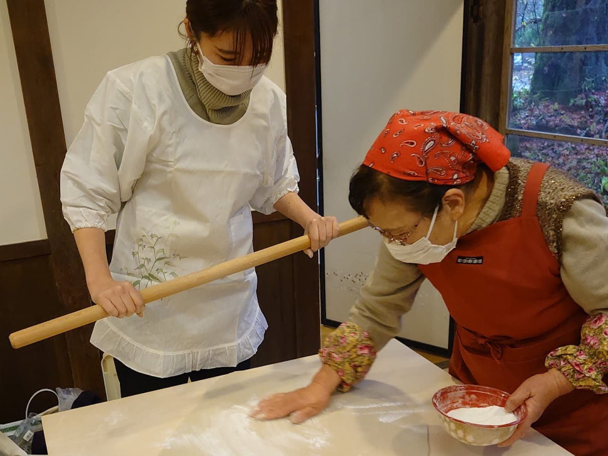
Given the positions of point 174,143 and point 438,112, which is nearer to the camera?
point 438,112

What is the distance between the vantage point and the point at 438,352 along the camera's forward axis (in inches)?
112

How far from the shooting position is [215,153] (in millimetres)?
1217

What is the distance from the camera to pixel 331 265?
3.18m

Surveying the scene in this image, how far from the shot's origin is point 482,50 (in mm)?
2297

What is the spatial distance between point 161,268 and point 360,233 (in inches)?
72.0

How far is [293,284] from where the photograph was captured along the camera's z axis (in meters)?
2.25

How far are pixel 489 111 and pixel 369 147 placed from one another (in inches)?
27.4

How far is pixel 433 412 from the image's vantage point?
1.07 metres

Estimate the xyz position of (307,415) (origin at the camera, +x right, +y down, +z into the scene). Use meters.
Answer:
(0.01, 0.36, 1.07)

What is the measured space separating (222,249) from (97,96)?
420mm

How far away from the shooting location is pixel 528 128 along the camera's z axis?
2.28 meters

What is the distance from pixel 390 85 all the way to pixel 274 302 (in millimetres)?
1221

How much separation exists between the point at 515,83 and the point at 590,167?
458 millimetres

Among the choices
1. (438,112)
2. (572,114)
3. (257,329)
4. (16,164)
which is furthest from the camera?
(572,114)

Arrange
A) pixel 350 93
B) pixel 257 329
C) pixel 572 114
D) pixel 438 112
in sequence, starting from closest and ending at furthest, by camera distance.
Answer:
pixel 438 112 < pixel 257 329 < pixel 572 114 < pixel 350 93

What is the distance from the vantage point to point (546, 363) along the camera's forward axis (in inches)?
37.8

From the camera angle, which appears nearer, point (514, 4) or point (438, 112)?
point (438, 112)

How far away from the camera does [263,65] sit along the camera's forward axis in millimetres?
1131

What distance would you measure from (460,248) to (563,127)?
1397 millimetres

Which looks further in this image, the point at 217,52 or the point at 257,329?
the point at 257,329

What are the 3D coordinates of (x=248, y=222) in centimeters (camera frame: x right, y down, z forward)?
(-13, -1, 136)

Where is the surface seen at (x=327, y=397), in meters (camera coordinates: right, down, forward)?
(0.05, 0.34, 1.10)
